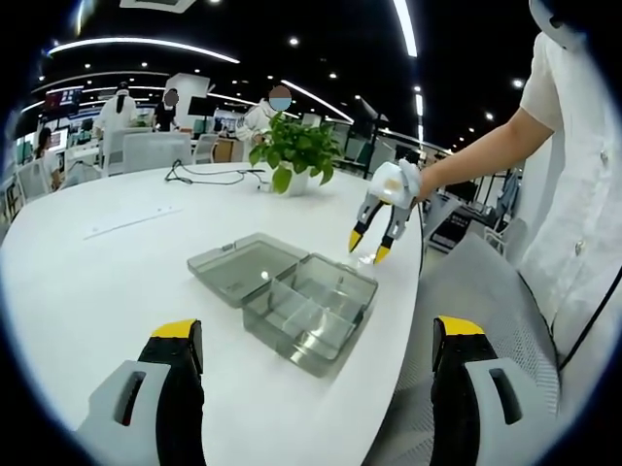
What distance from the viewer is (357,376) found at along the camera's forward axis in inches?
7.26

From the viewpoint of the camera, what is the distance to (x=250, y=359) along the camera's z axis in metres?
0.179

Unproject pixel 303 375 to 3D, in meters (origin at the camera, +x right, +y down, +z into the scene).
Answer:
(-0.012, 0.150, 0.177)

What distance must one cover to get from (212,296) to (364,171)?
209.4 centimetres

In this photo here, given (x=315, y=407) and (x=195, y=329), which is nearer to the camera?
(x=195, y=329)

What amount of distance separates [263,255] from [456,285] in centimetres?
32.9

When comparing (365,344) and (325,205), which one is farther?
(325,205)

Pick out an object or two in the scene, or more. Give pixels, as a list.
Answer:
- box [311,306]

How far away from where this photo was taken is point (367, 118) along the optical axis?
191.9 cm

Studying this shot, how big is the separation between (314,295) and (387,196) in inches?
7.33

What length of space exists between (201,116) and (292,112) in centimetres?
313.3

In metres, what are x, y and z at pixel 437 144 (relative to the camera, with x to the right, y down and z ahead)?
(3.699, -2.663, 4.990)

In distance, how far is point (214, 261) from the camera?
0.276 m

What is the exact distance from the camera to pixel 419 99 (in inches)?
137.70

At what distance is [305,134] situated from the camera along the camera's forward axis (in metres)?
0.651

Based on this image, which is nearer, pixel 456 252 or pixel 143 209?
pixel 456 252

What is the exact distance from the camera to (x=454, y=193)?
2.785m

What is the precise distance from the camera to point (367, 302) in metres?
0.241
